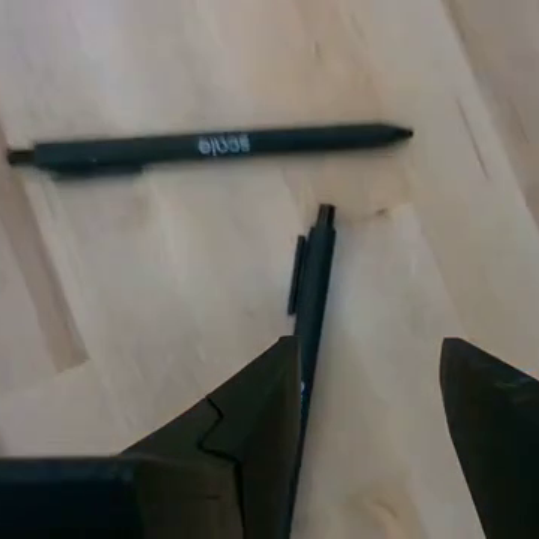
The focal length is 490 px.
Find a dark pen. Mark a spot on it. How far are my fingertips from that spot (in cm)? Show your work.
Where the fingertips would meet: pixel (373, 358), depth ≈ 11.0 cm
Dark pen: pixel (96, 156), depth ≈ 16.6 cm
Forward = object depth - fingertip depth = 16.6 - 11.0 = 5.6 cm
Right of the fingertips ≈ -9.0 cm
Down from the fingertips ≈ -6.0 cm
Straight-line distance = √(forward² + right² + down²) = √(5.6² + (-9.0)² + (-6.0)²) = 12.2 cm
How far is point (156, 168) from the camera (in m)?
0.175
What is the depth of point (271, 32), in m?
0.186
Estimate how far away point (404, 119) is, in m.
0.192
